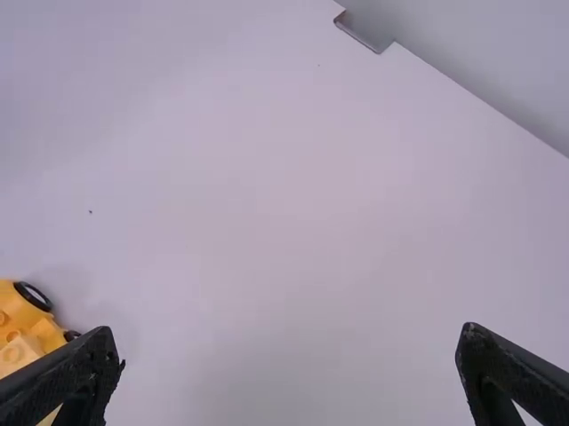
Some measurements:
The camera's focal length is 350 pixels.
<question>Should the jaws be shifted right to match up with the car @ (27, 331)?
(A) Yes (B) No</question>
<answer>(B) No</answer>
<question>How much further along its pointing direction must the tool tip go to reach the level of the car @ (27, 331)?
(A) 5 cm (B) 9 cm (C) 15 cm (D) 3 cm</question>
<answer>(B) 9 cm</answer>
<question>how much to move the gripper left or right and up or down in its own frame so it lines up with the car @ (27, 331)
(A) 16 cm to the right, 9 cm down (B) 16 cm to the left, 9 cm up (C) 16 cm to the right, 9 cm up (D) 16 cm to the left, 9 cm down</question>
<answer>(D) 16 cm to the left, 9 cm down</answer>
